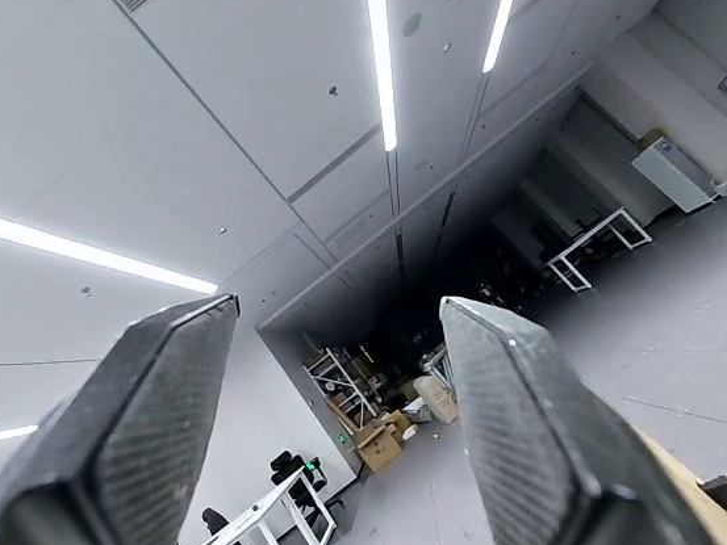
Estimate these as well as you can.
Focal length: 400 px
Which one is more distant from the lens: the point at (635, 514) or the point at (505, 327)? point at (505, 327)
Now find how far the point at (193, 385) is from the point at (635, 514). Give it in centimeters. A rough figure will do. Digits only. 7
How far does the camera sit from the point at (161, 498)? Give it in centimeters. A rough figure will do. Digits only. 6
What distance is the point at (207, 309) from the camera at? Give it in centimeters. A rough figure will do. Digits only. 8
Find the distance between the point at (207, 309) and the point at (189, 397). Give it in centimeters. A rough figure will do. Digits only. 2
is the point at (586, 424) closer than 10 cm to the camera Yes
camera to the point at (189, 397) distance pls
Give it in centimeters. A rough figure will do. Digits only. 7
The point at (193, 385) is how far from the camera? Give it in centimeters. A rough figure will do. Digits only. 8
